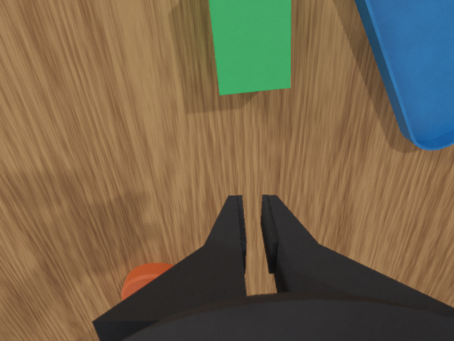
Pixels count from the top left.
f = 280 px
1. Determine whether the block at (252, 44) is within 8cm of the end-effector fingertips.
No.
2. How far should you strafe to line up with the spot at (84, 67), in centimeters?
12cm left or so.
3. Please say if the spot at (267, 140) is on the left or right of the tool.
right
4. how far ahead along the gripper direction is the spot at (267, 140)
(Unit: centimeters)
15cm from the fingertips.
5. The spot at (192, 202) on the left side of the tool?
Yes.
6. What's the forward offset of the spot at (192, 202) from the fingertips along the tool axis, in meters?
Close to 0.15m.
